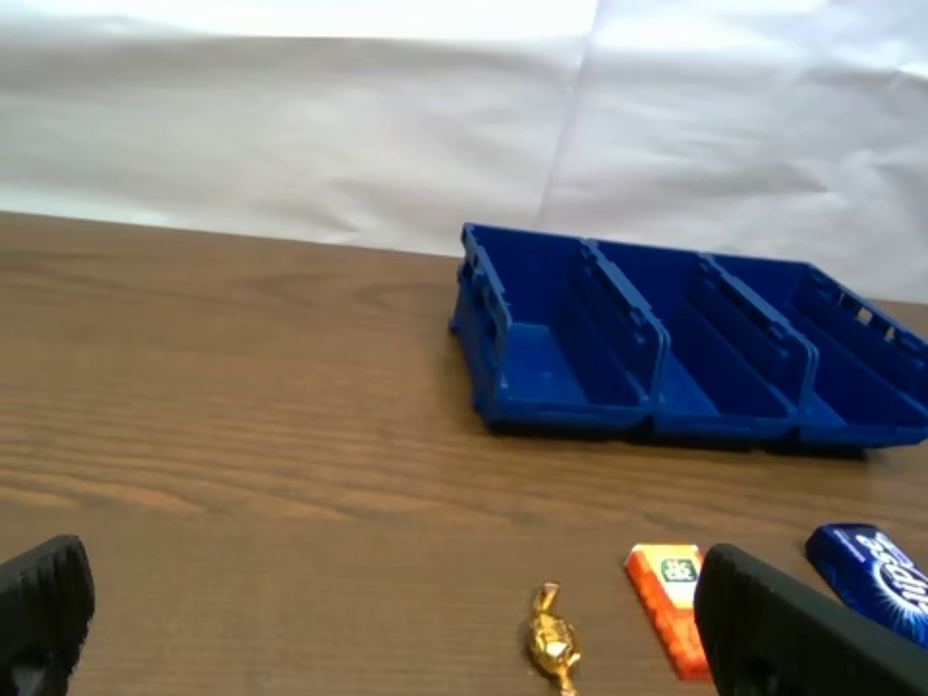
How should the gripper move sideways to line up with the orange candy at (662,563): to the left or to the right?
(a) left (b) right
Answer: b
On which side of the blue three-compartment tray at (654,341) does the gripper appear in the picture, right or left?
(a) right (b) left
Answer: b
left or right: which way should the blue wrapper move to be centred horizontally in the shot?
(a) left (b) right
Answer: a
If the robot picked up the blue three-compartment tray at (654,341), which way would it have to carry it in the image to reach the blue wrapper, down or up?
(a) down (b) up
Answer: a
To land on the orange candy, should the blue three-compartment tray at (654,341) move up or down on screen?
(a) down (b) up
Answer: a
